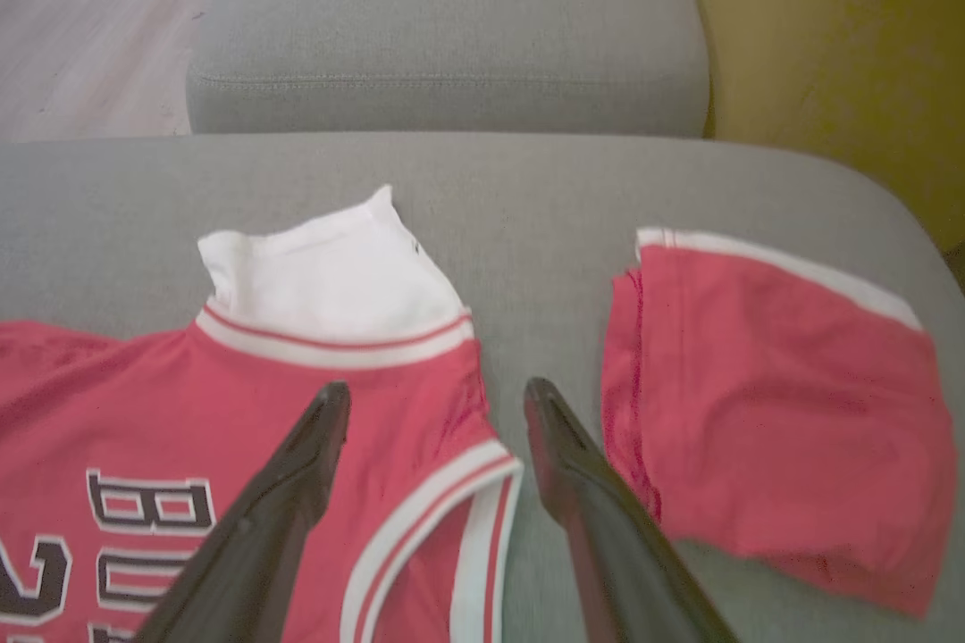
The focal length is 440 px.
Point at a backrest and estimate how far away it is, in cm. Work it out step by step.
Pixel: (446, 70)
Opposite edges: (189, 68), (708, 68)
Size in pixels = 708 - 189 = 519 px
True size ≈ 54.2 cm
Depth = focal length · true size / size in pixels = 440 · 54.2 / 519 = 45.9 cm
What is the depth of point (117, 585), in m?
0.20
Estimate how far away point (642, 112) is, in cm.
42.3
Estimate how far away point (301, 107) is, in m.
0.45
